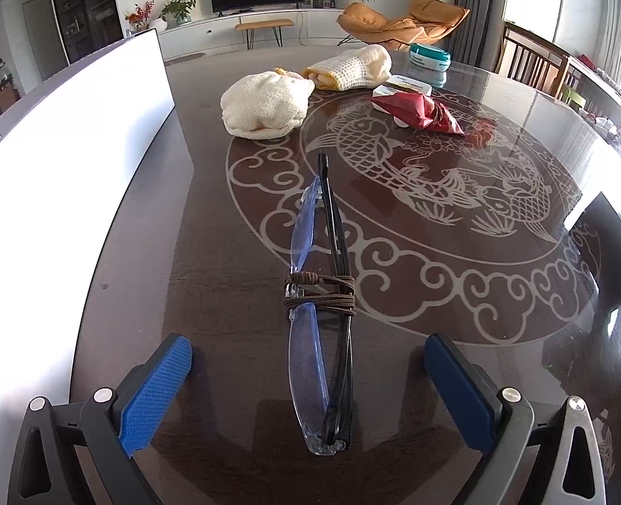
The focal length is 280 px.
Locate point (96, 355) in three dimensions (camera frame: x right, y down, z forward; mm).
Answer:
(-114, 55, 108)

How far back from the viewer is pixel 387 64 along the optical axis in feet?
0.869

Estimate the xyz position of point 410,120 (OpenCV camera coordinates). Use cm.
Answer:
(7.5, -9.8, 18.2)

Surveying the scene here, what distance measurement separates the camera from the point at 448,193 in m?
0.178

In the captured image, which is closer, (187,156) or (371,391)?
(371,391)

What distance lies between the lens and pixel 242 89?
0.181m

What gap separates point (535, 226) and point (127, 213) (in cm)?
30.7

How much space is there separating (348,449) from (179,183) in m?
0.193

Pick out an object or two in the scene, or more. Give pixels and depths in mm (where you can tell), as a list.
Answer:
- tall white container (65, 170)
- teal round case (430, 62): 357 mm
- red packet (421, 111): 174 mm
- small white box (403, 87): 244 mm

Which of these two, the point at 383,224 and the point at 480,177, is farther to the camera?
the point at 480,177

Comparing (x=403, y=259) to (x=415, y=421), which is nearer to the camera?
(x=415, y=421)

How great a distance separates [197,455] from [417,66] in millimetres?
545

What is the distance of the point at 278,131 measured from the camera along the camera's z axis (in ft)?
0.645

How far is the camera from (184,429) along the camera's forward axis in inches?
3.69

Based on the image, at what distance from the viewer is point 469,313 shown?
0.126 metres

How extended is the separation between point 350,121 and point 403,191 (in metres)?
0.099

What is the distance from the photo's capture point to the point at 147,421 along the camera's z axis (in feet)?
0.214

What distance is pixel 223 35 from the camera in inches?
78.56
